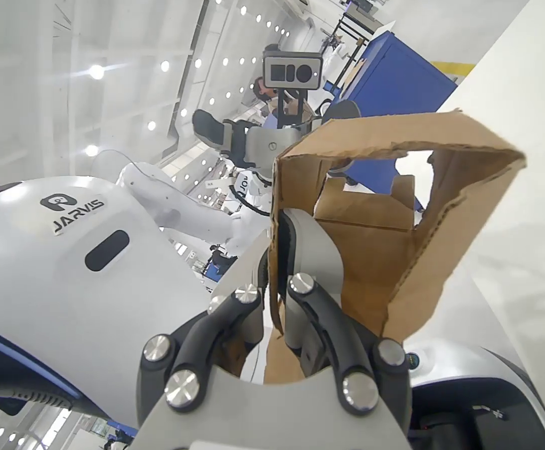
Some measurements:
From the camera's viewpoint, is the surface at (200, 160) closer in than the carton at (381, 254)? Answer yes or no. No
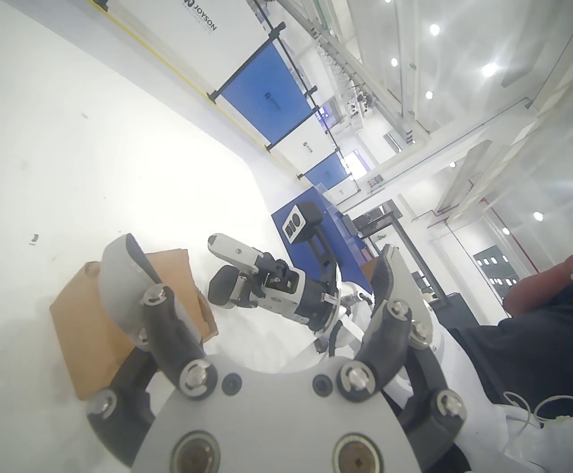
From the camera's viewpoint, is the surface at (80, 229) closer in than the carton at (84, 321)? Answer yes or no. No
